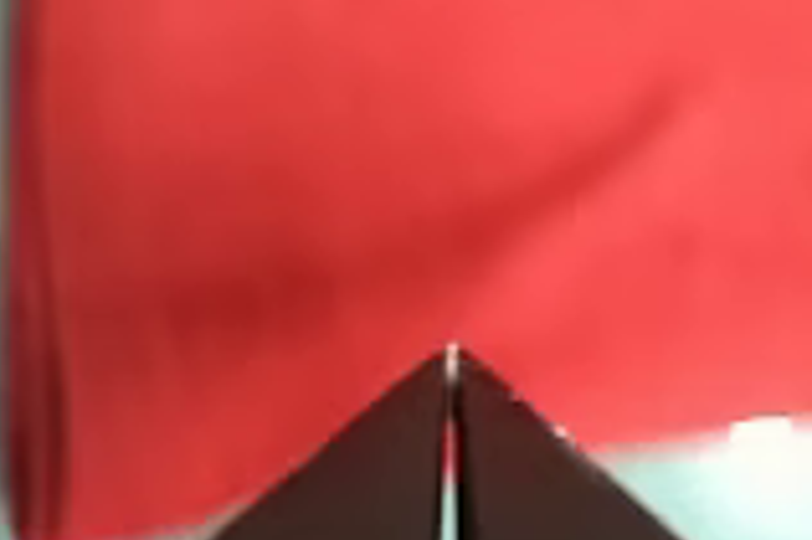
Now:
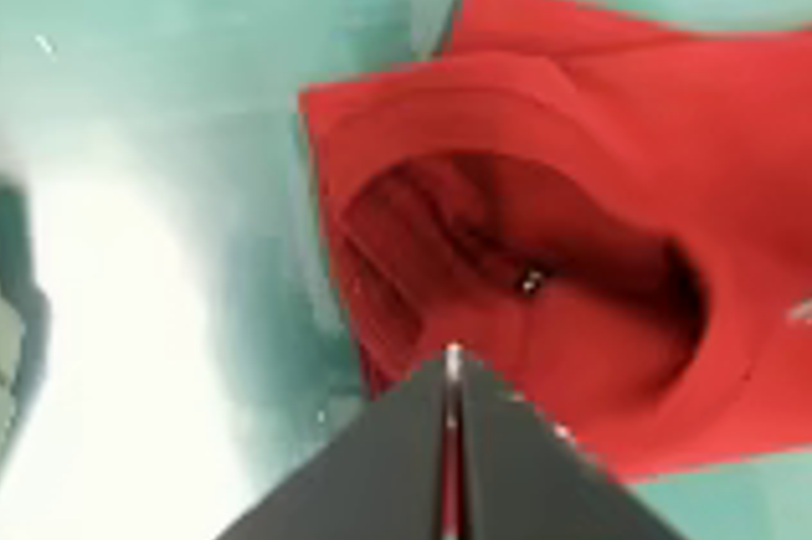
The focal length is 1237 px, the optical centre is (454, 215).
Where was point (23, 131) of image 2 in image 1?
out of view
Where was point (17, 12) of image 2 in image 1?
out of view
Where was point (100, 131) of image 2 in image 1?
out of view
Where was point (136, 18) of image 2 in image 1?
out of view
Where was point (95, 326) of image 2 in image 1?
out of view
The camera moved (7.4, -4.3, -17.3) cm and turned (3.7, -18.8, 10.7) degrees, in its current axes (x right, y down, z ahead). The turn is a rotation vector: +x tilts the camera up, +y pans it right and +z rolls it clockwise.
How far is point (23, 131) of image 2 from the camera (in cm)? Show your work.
Match in image 1: out of view, so can't triangulate
Estimated depth ~ 46.3 cm
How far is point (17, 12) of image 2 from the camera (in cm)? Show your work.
Match in image 1: out of view, so can't triangulate
Estimated depth ~ 46.8 cm
